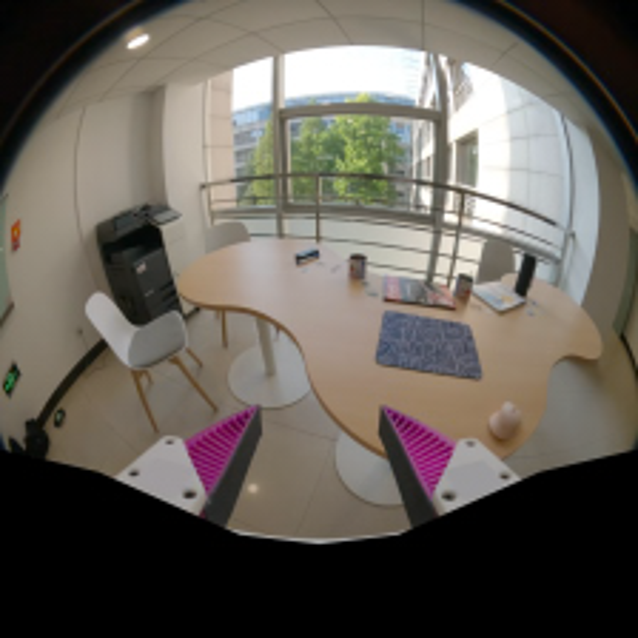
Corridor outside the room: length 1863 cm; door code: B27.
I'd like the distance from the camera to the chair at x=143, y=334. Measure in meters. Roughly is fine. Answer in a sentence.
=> The estimated depth of the chair at x=143, y=334 from the camera is 1.2 m.
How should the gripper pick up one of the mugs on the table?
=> Grip its sides gently and keep it upright.
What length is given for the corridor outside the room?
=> The corridor's length is given as 1863 cm.
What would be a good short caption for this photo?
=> Gripper facing a wavy wooden office table
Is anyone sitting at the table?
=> No, nobody is sitting at the table.
